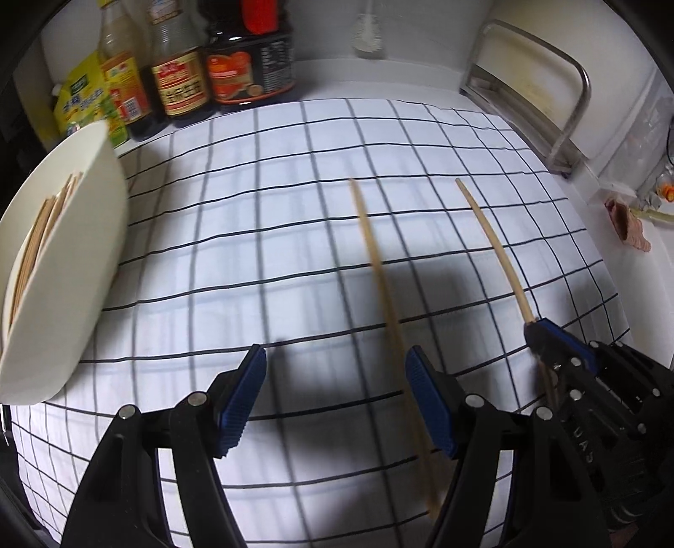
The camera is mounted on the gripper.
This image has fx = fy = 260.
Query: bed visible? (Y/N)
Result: N
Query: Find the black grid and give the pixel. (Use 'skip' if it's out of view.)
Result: column 261, row 236
